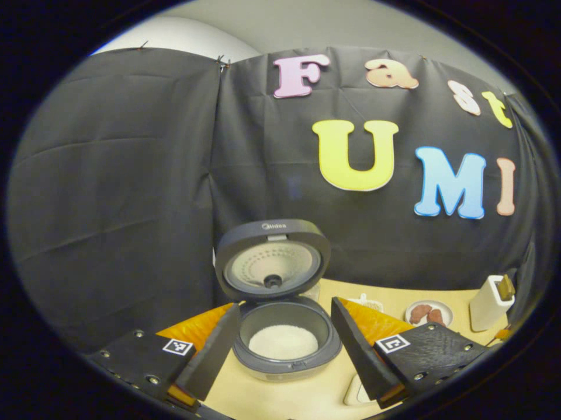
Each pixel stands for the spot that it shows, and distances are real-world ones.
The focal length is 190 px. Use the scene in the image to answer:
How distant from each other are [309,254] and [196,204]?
65.1 centimetres

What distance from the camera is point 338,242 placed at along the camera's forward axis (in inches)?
29.35

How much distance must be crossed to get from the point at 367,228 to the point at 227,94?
3.404 ft

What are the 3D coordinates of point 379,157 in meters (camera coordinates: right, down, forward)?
(0.384, -0.236, 0.630)

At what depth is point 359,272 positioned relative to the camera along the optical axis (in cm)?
73.0

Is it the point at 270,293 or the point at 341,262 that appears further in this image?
the point at 341,262

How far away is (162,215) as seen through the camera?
0.693 metres

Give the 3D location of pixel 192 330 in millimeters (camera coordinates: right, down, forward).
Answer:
(-56, 84, 83)

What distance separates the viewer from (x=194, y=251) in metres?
0.813

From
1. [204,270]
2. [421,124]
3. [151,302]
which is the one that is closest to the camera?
[421,124]

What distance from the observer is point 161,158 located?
0.666m

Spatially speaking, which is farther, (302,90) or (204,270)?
(204,270)

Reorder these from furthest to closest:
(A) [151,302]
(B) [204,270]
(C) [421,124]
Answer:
(B) [204,270] → (A) [151,302] → (C) [421,124]

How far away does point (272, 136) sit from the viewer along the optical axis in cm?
76.9

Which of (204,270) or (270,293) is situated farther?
(204,270)

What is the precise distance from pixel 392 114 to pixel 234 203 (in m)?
0.865

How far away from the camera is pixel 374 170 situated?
0.647 metres

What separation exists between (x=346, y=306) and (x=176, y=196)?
0.827m

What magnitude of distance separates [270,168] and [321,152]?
233mm

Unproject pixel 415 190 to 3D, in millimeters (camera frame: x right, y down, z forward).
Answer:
(529, -93, 594)

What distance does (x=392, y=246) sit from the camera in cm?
65.9

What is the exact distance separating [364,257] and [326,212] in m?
0.278

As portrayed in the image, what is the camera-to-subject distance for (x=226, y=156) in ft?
2.808
